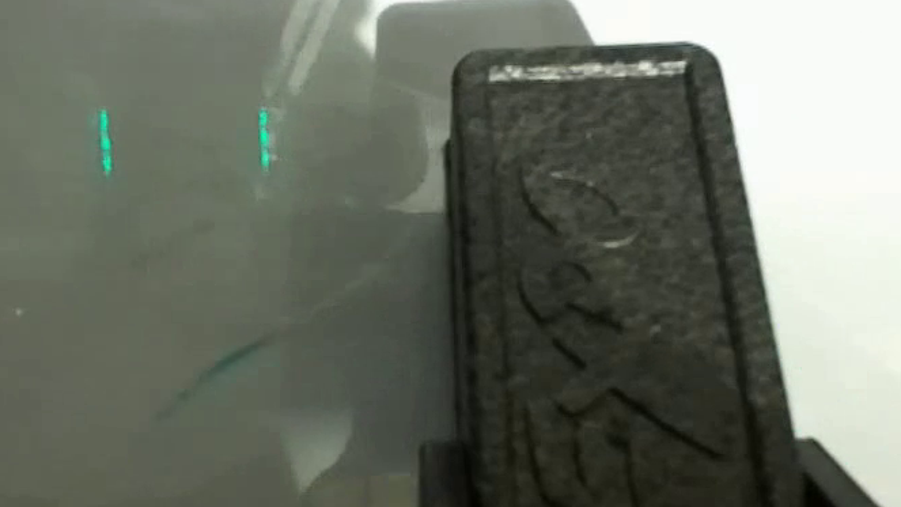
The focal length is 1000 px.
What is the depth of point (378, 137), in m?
0.210
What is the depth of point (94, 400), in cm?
20.1
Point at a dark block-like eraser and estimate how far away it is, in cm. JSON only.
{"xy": [625, 424], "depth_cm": 14.9}
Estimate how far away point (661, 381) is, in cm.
15.2
